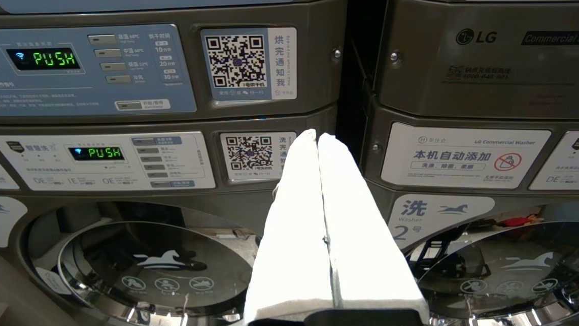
> Looking at this photo, what's the depth of the surface at (x=550, y=156), in millimeters?
448mm.
> How far from the surface at (x=67, y=254) is the surface at (x=128, y=214), in millimeters?
239mm.
> For the log: distance between the surface at (x=166, y=95) and the surface at (x=136, y=5), in millimeters?
100mm.
> How far back from the lens is the surface at (x=128, y=214), in millimeters?
575mm.
> Depth reading at the surface at (x=67, y=254), in millimeters?
686mm.
> How far into the scene is the surface at (x=442, y=212), counting from the camera, in millimeters?
541mm.
> Along the viewing direction, how far away is the surface at (x=379, y=141), in millimeters?
476mm.
> Tell me how far into the scene the surface at (x=166, y=95) sits, measured from the camera. Answer in millimeters.
389mm.
